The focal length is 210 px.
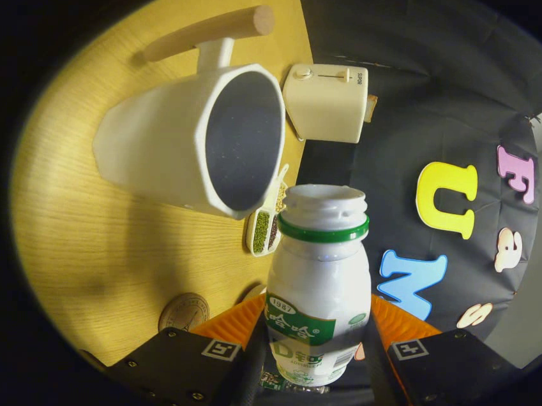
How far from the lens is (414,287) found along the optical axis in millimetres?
573

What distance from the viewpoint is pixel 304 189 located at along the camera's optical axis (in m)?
0.090

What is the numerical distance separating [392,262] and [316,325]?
27.03 inches

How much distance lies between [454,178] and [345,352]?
0.868 metres

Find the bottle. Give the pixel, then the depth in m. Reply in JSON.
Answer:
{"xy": [318, 280], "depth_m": 0.080}

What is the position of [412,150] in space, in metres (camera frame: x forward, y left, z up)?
(0.647, -0.526, 0.244)

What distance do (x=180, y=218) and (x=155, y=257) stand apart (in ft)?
0.159

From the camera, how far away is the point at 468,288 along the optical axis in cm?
49.7

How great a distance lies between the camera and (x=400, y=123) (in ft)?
2.205

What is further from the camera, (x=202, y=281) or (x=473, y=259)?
(x=473, y=259)

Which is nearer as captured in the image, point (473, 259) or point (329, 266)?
point (329, 266)

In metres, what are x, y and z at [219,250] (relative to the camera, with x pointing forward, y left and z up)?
(0.250, 0.066, -0.065)

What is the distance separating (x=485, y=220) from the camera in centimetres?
52.1

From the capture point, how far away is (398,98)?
0.687 meters

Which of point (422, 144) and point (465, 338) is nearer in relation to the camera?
point (465, 338)

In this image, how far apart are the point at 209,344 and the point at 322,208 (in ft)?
0.276

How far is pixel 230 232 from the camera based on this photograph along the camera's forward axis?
10.86 inches

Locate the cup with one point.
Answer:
(192, 140)

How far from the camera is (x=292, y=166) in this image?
56.4 centimetres
